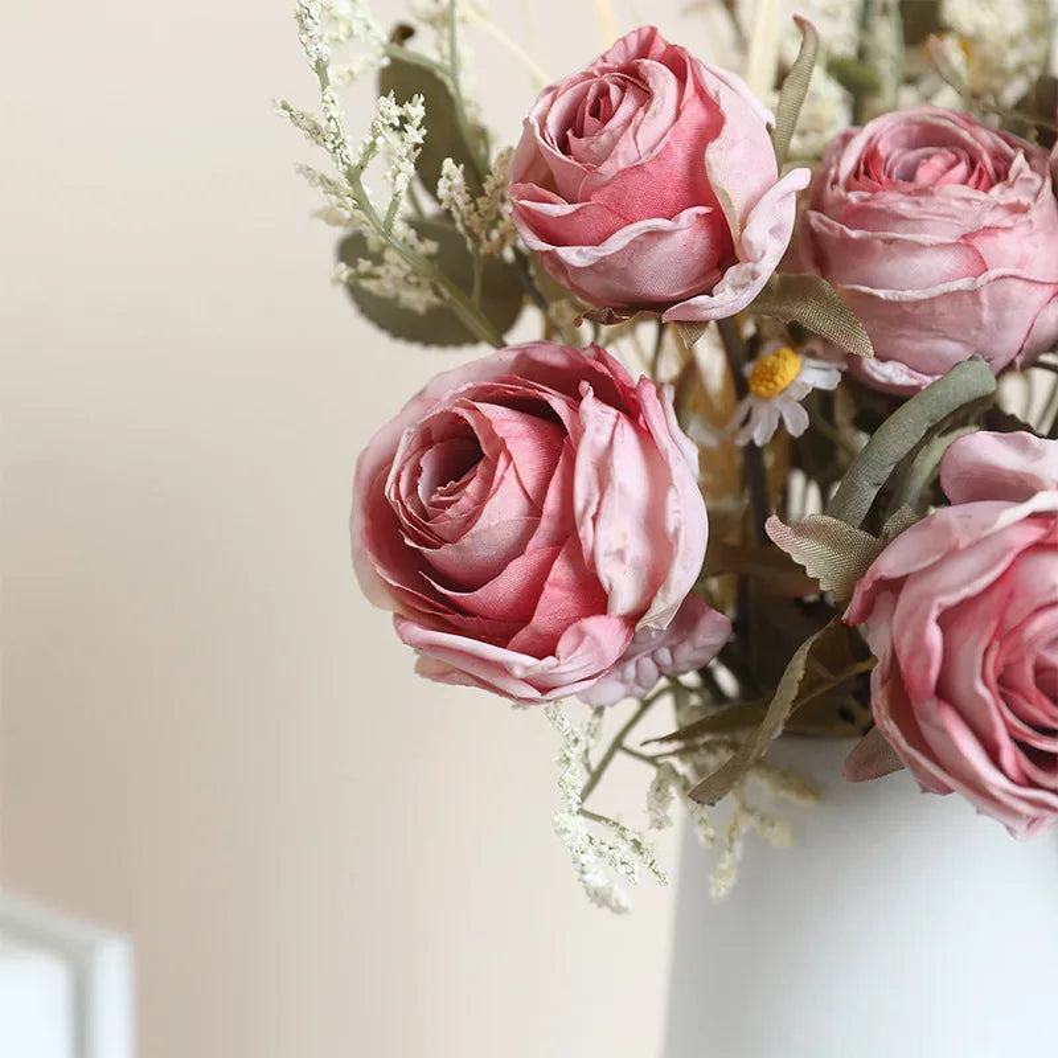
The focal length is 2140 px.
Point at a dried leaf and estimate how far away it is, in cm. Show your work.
Location: (787, 702)
Edge pixels: (701, 803), (848, 630)
Apparent size = √((848 − 701)² + (803 − 630)²) = 227 px
Actual size ≈ 3.6 cm
Distance from the camera = focal length × actual size / apparent size = 2140 × 3.6 / 227 = 33.9 cm
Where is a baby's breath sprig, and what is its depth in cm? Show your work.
Location: (667, 787)
Edge pixels: (564, 800), (815, 800)
Apparent size = 815 − 564 = 251 px
Actual size ≈ 4.4 cm
Distance from the camera = focal length × actual size / apparent size = 2140 × 4.4 / 251 = 37.5 cm
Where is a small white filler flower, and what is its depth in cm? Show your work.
Location: (780, 392)
Edge pixels: (735, 442), (813, 357)
Apparent size = √((813 − 735)² + (442 − 357)²) = 115 px
Actual size ≈ 2.0 cm
Distance from the camera = focal length × actual size / apparent size = 2140 × 2.0 / 115 = 37.2 cm
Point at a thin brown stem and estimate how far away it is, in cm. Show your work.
Location: (751, 447)
Edge pixels: (728, 320), (765, 542)
Apparent size = √((765 − 728)² + (542 − 320)²) = 225 px
Actual size ≈ 4.1 cm
Distance from the camera = focal length × actual size / apparent size = 2140 × 4.1 / 225 = 39.0 cm
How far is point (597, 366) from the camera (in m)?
0.34
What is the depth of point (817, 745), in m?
0.39
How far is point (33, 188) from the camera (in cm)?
49.6
